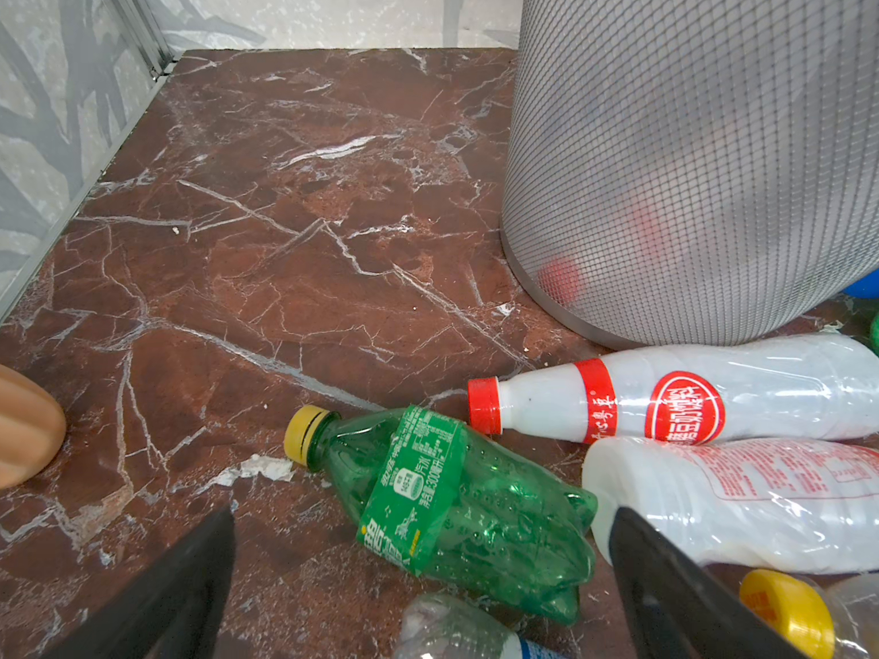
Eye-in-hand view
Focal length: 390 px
If the robot visits the green bottle seen at column 462, row 511 first and then the white bottle seen at column 787, row 505, which way does it travel between them, right or left?
=> Right
For the longest reach from an image edge to the white bottle seen at column 787, row 505, should the arm enter from the right or left edge?
=> Left
In a mirror-image copy of this photo, is the green bottle seen at column 462, row 511 to the right or left of the yellow cap seen at column 784, row 600?
=> Right
Would turning the camera right swing it away from or toward the yellow cap seen at column 784, row 600?
=> Toward
